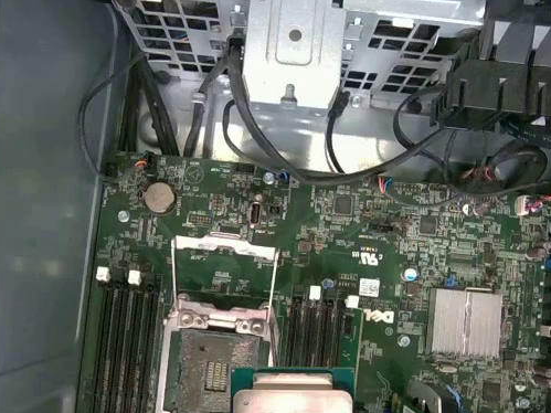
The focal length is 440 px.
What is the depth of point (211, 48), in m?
0.27
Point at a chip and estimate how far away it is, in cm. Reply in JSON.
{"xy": [342, 202], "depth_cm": 29.5}
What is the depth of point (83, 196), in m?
0.27
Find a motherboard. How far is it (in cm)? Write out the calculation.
Position in the image: (387, 283)
Edge pixels: (89, 312), (540, 327)
Size in the image = √((540 − 89)² + (327 − 312)²) = 451 px
Physical size ≈ 30.1 cm
Depth = focal length × physical size ÷ size in the image = 440 × 30.1 ÷ 451 = 29.4 cm
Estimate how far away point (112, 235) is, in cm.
29.4
